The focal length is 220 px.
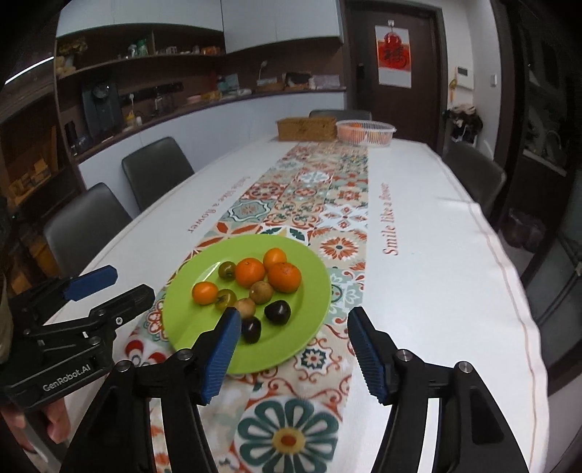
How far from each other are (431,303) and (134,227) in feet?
2.127

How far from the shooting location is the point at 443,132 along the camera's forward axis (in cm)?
156.8

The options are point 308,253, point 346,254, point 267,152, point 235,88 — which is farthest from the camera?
point 235,88

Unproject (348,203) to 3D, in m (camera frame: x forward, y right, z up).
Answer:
(0.445, 0.110, 0.096)

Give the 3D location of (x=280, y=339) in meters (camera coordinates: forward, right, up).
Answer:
(0.219, -0.014, -0.091)

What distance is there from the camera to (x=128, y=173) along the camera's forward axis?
79.4cm

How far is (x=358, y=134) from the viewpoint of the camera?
31.22 inches

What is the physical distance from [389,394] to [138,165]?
1.198 m

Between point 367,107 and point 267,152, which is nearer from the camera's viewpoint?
point 267,152

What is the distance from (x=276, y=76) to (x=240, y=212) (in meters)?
1.991

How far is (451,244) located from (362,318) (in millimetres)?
331

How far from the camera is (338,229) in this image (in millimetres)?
380

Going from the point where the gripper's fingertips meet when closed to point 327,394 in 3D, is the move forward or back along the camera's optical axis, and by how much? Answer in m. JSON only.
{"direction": "forward", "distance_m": 0.052}

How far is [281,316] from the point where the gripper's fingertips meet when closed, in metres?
0.109

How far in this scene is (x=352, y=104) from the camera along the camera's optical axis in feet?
5.495

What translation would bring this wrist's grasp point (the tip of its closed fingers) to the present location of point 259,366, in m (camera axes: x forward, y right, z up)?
(0.062, -0.034, -0.073)

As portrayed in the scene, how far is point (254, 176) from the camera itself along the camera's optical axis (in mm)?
611

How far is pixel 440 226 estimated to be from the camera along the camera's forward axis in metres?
0.365

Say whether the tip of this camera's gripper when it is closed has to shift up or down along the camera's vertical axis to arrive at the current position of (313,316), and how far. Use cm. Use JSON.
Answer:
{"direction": "down", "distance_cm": 3.4}

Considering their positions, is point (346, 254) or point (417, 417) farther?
point (346, 254)

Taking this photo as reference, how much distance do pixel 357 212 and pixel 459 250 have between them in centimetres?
20.9

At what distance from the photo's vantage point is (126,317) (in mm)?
108

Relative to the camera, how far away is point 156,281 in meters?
0.318

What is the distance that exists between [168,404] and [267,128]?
211.0 centimetres

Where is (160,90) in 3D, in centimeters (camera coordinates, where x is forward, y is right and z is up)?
(117.3, -104.4, 124.1)

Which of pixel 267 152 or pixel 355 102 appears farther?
pixel 355 102

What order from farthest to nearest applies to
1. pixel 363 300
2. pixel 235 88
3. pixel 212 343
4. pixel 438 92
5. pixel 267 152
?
pixel 235 88, pixel 438 92, pixel 267 152, pixel 363 300, pixel 212 343
